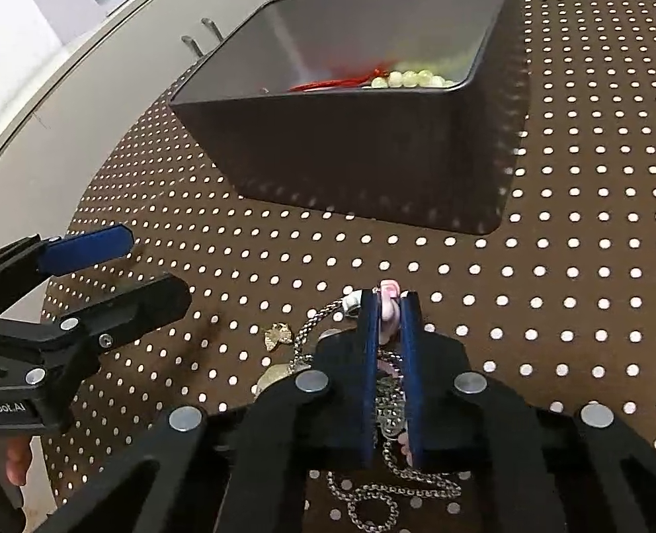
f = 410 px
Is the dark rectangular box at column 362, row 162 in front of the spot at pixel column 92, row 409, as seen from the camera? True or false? true
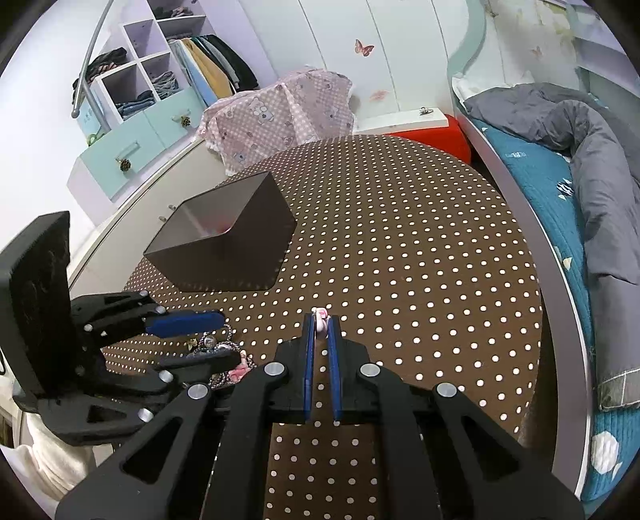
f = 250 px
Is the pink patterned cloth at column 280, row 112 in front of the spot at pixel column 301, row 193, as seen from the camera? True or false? false
